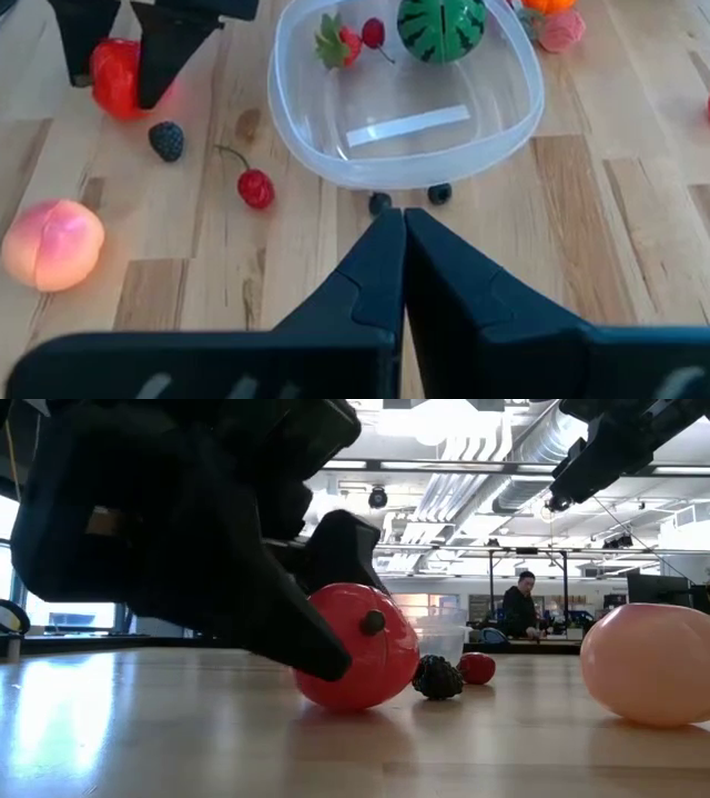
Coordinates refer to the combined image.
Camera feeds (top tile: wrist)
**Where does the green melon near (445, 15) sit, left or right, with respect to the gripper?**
Right.

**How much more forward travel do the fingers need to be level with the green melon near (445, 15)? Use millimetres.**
Around 247 millimetres.

